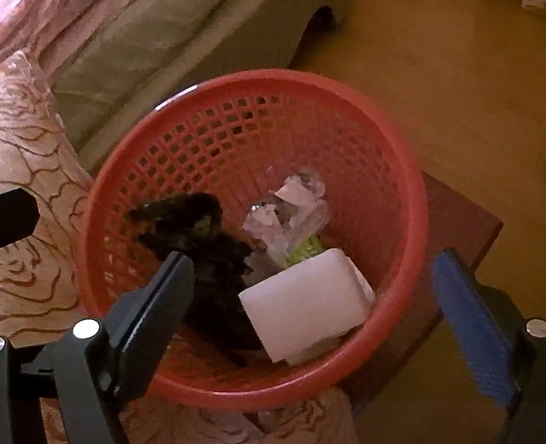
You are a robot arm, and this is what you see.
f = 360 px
How far is the point at (319, 185) from me, looking through this camera (centimetres)? Format: JSON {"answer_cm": 30.1}
Find out if the point at (468, 0) is farther than 170 centimeters from the camera
Format: JSON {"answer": false}
I want to know how far the point at (329, 268) is from the camera. Use centimetres. Format: JSON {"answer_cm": 18.7}
The point at (421, 432) closer than the point at (294, 97)? Format: JSON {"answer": false}
how much behind the point at (359, 252) is the point at (47, 80)
Use centimetres. Format: JSON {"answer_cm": 30.0}
